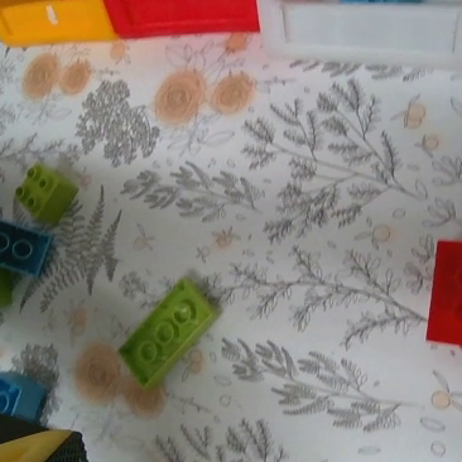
Suppose the arm on whichever side of the frame is closer handles the white container @ (441, 32). Is that the left-side arm?
Answer: no
Seen from the camera, would moving rightward make the gripper's sideways miss of the blue brick @ (18, 249) worse?
Answer: yes
Which side of the lime green brick @ (183, 316), right or left as the camera sees it, would you poke so that it slides farther from the blue brick @ (18, 249)?
Answer: left
Should the camera pan left to bring the white container @ (441, 32) to the centre of the shot?
Answer: no
